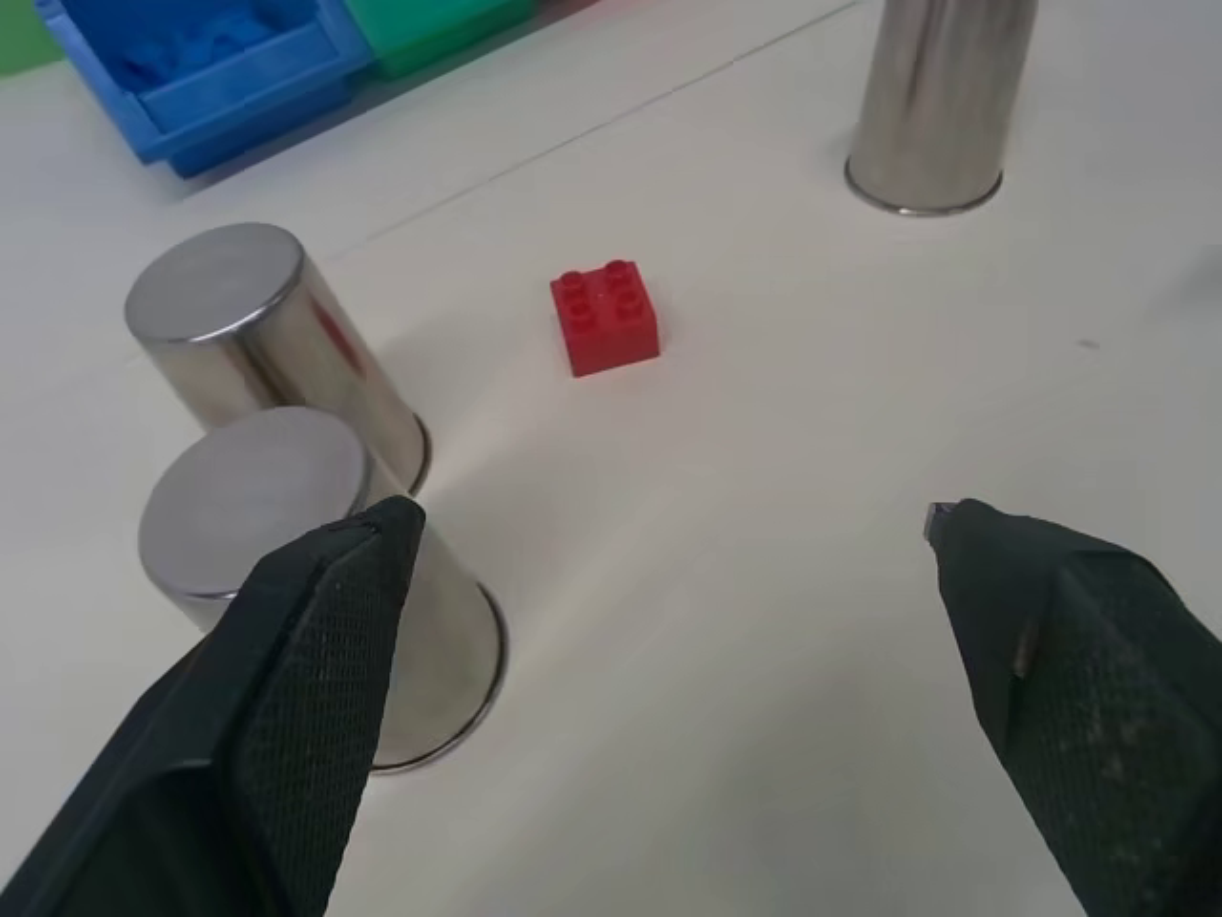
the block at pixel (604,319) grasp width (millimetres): 30
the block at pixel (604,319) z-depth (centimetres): 24
